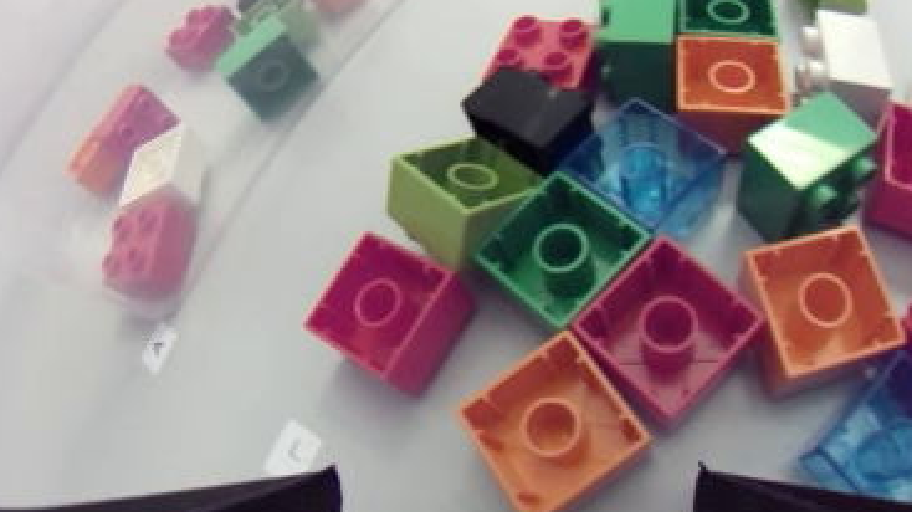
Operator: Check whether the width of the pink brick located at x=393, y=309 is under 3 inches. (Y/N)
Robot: Y
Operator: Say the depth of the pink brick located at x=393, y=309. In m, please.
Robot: Close to 0.149 meters.
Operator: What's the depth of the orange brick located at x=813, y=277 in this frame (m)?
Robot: It's 0.115 meters away.
